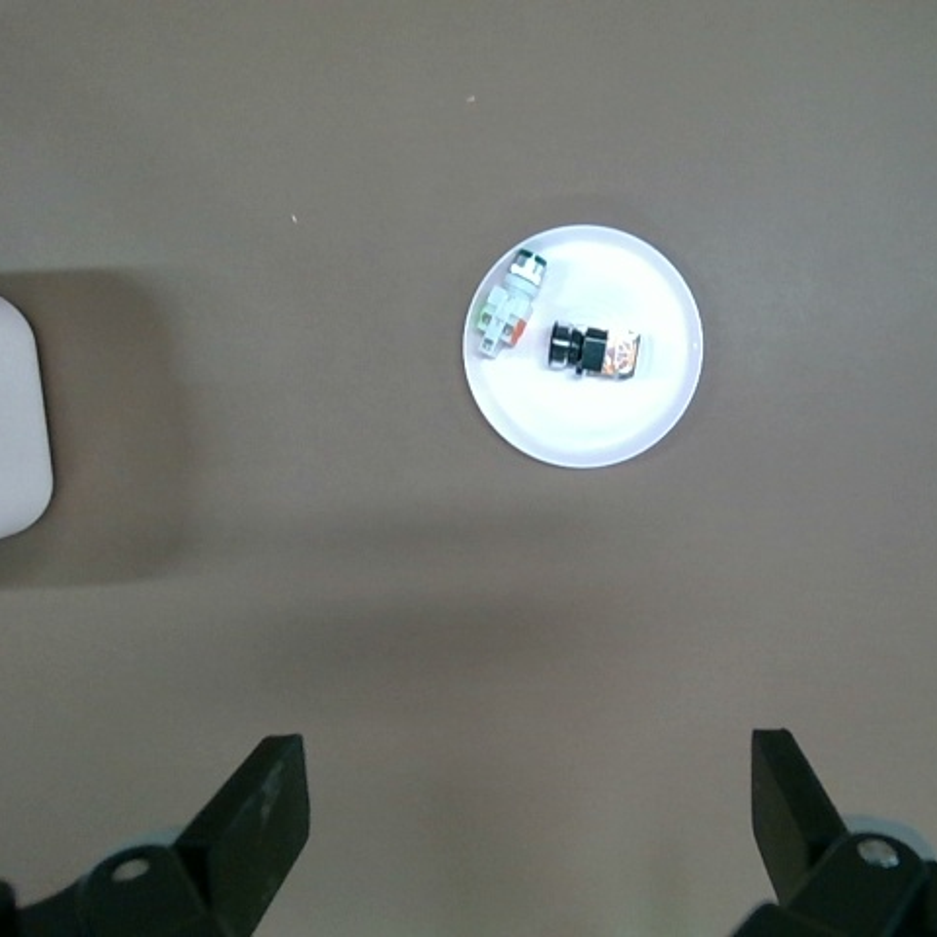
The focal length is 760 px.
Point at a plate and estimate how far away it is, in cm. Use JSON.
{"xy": [610, 282], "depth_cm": 58.7}
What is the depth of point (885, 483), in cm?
60.0
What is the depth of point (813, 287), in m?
0.59
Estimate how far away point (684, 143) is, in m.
0.58
